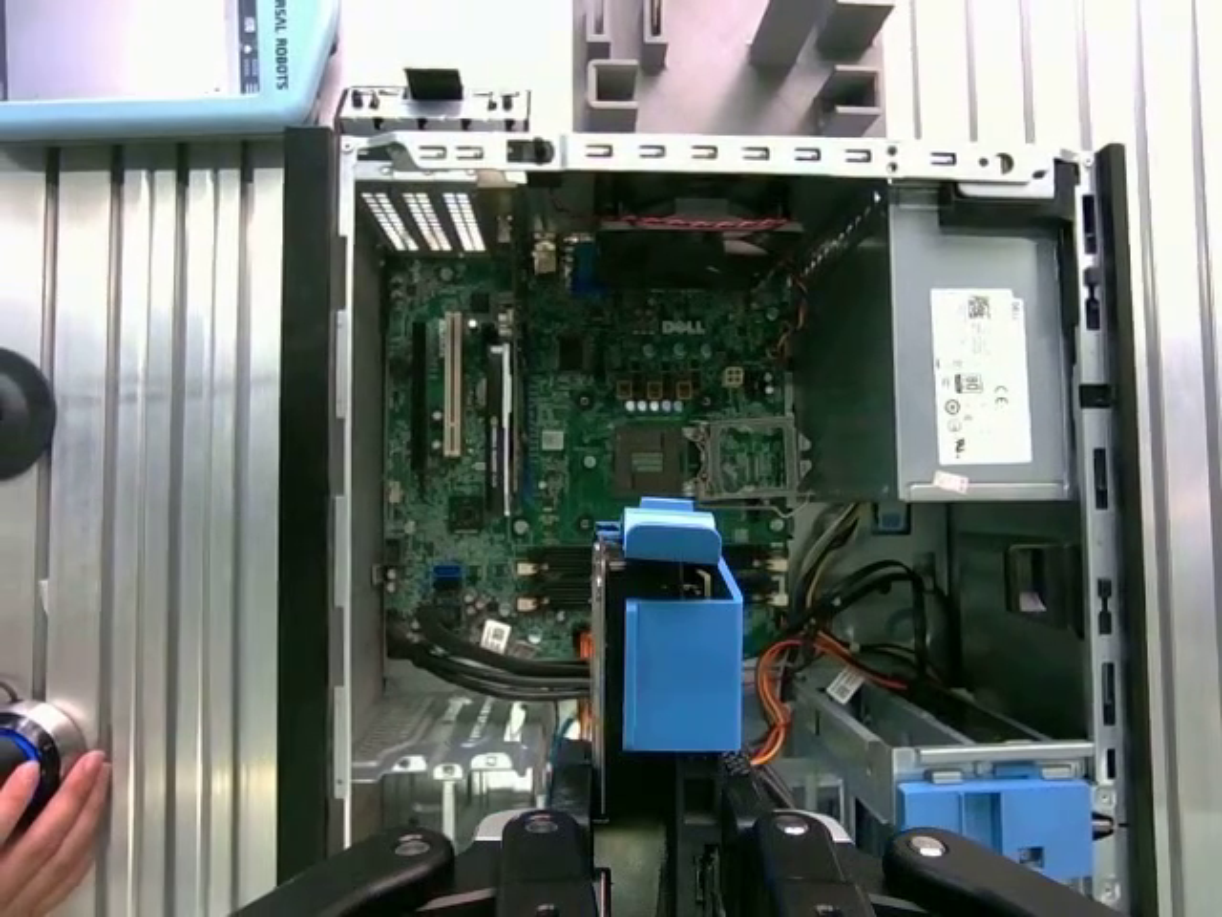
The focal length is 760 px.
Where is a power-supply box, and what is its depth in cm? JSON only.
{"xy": [965, 390], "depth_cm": 33.1}
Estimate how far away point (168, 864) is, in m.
0.45
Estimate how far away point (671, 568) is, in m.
0.13
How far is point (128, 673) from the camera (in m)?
0.46
